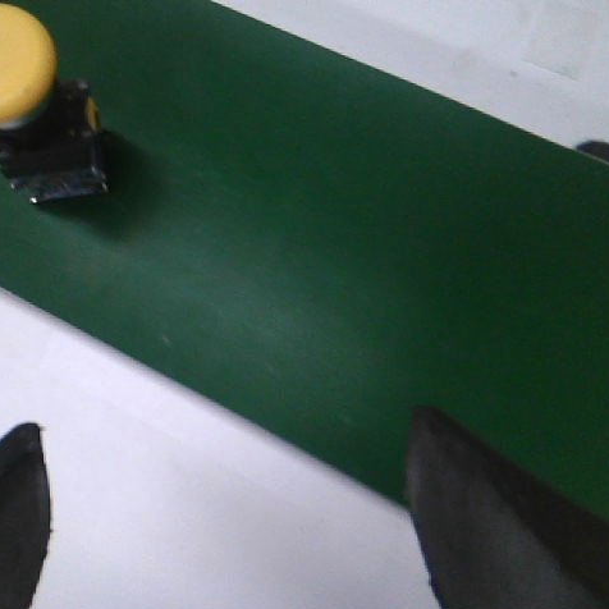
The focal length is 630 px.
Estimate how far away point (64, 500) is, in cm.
29.8
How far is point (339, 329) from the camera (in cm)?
23.8
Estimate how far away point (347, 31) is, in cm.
33.9
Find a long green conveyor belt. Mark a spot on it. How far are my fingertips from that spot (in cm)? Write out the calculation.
Where the fingertips would meet: pixel (235, 465), depth ≈ 11.7 cm
Long green conveyor belt: pixel (324, 243), depth ≈ 24.6 cm
Forward = object depth - fingertip depth = 24.6 - 11.7 = 12.9 cm
Right of the fingertips ≈ 3.8 cm
Down from the fingertips ≈ -5.1 cm
Straight-line distance = √(forward² + right² + down²) = √(12.9² + 3.8² + (-5.1)²) = 14.4 cm
